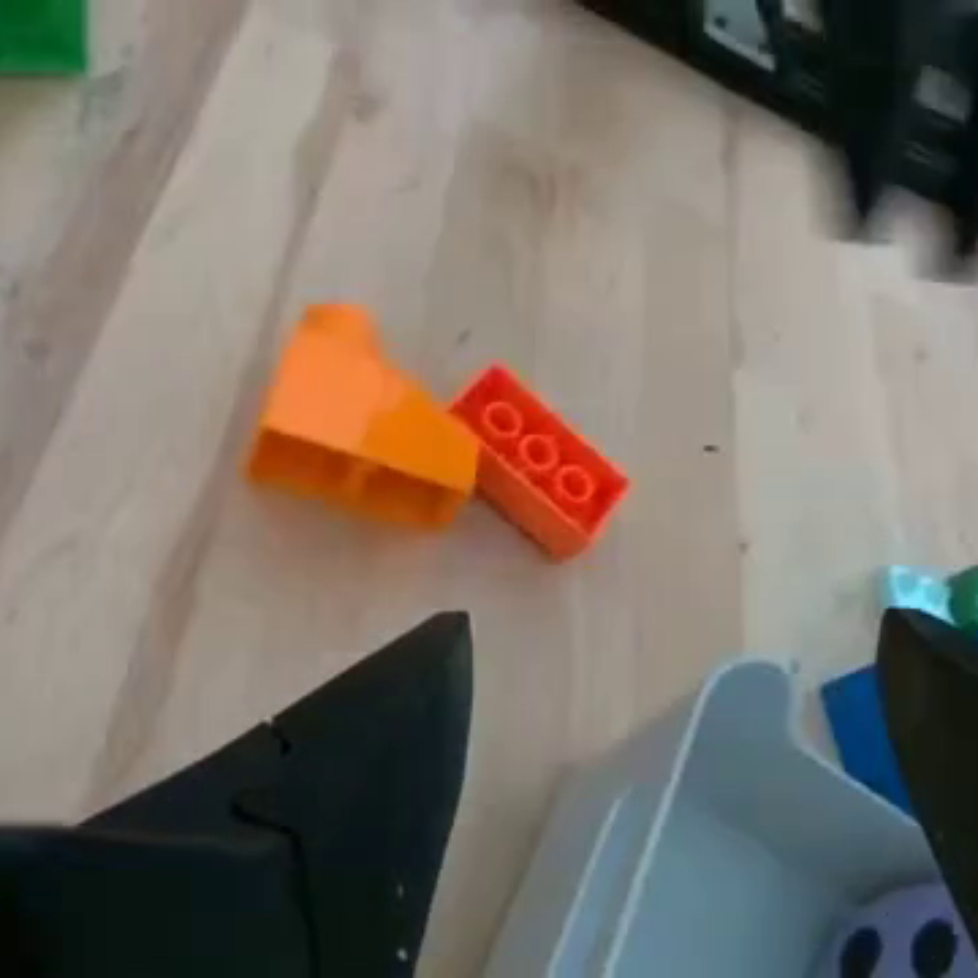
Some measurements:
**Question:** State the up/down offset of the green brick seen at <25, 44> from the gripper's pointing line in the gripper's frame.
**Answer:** Up by 92 millimeters.

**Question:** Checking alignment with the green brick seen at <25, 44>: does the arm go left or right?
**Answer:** Left.

